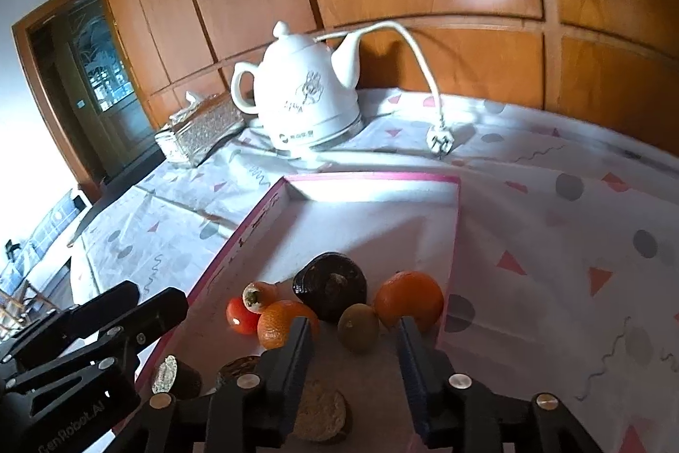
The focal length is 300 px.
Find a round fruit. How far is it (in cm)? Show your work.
Pixel: (412, 294)
Endpoints: (375, 296), (443, 305)
Apparent size = √((443 − 375)² + (305 − 296)²) = 69 px
Physical size ≈ 4.0 cm
Depth = focal length × physical size ÷ apparent size = 300 × 4.0 ÷ 69 = 17.4 cm
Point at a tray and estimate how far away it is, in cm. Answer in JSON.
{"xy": [393, 222], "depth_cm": 26.2}
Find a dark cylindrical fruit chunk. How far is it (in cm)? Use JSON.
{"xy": [174, 377], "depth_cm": 16.2}
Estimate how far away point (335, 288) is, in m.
0.192
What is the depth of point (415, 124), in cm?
40.5
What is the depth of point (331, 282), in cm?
19.3
